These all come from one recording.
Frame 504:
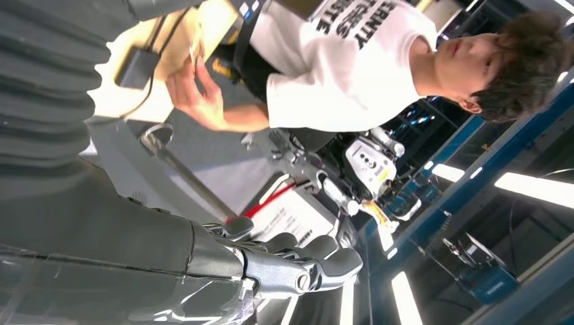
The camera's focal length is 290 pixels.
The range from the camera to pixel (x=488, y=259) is 1.79 meters.
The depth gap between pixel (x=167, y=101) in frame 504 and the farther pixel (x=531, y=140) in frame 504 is 2.91 meters.
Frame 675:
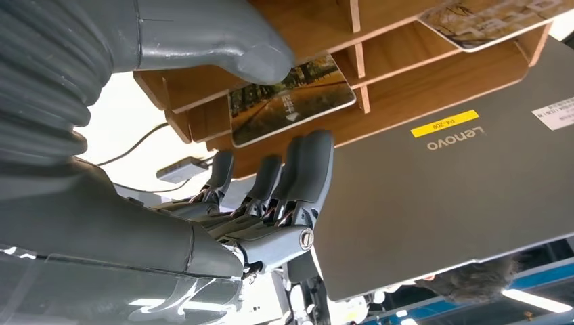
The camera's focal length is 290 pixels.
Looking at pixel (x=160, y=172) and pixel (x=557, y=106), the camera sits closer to pixel (x=557, y=106).
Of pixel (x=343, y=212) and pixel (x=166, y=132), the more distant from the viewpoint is pixel (x=166, y=132).
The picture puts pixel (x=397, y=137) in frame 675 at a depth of 0.32 meters.
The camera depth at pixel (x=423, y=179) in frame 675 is 0.29 meters.
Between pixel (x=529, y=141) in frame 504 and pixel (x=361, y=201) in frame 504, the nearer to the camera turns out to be pixel (x=361, y=201) in frame 504.
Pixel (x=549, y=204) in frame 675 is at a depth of 0.24 meters.
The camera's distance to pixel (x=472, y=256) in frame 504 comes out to 1.84 meters.
